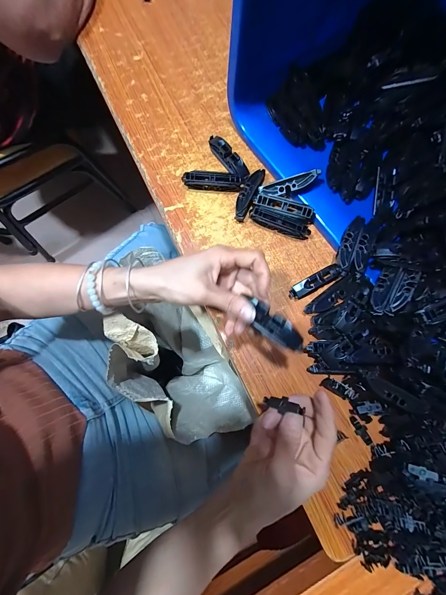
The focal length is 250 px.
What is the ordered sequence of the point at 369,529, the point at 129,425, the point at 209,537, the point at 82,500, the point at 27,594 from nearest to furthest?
the point at 209,537 < the point at 369,529 < the point at 82,500 < the point at 129,425 < the point at 27,594

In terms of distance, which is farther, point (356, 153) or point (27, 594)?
point (27, 594)

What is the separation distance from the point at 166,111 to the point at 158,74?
72 millimetres

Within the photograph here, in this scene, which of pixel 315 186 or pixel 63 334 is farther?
pixel 63 334

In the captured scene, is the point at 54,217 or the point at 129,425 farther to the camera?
the point at 54,217

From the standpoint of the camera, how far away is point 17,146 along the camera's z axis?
1.811ft

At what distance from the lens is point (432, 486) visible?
0.854 ft

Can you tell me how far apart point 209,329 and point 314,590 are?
321 mm

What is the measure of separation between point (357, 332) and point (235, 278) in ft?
0.498

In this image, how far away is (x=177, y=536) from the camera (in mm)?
262

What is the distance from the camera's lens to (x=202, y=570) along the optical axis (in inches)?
9.34

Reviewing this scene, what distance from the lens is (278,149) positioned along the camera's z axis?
36.8 cm

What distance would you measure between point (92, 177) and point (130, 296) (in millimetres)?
637

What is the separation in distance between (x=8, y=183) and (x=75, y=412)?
2.039 feet

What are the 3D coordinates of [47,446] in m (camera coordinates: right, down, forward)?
(-0.192, 0.163, 0.278)

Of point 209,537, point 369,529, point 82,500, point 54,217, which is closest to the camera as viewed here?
point 209,537

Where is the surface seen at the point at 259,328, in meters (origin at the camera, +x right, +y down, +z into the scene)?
(0.034, 0.029, 0.240)

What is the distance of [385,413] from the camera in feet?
0.947

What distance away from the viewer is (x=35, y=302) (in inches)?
10.98

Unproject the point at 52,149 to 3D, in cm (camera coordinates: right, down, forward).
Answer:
(-41.1, -35.5, 61.0)

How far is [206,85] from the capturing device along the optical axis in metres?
0.390

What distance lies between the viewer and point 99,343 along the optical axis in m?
0.429

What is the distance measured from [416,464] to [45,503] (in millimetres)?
403
